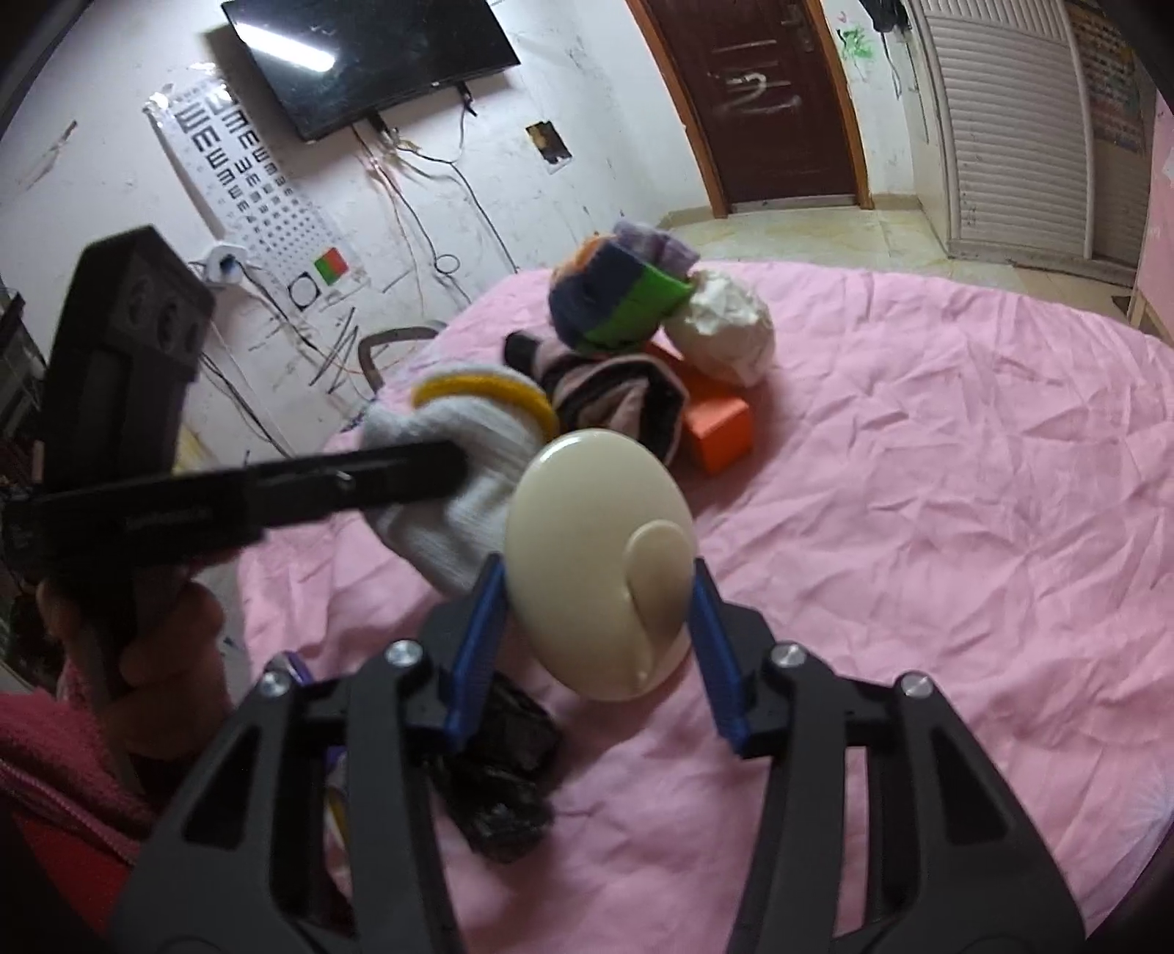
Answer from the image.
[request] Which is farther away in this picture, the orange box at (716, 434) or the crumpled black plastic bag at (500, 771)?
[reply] the orange box
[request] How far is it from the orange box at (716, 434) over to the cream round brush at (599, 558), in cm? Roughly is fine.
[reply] approx. 8 centimetres
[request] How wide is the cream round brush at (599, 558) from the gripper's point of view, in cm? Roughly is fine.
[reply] approx. 5 centimetres
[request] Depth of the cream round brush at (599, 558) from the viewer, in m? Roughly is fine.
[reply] approx. 0.10 metres
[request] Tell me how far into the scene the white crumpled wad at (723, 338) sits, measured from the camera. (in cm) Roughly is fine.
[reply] approx. 16 centimetres
